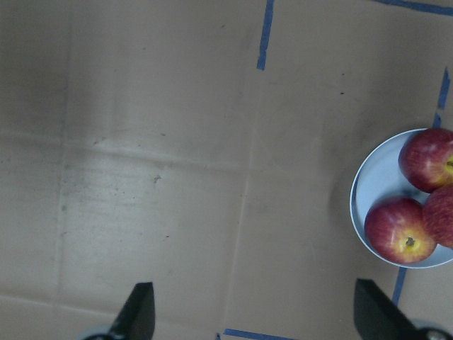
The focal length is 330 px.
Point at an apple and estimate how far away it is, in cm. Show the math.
Location: (395, 231)
Edge pixels: (385, 198), (409, 263)
Size in pixels = √((409 - 385)² + (263 - 198)²) = 69 px
True size ≈ 7.8 cm
Depth = focal length · true size / size in pixels = 330 · 7.8 / 69 = 37.3 cm
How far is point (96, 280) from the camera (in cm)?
47.1
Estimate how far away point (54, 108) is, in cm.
43.8
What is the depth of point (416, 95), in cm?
41.9
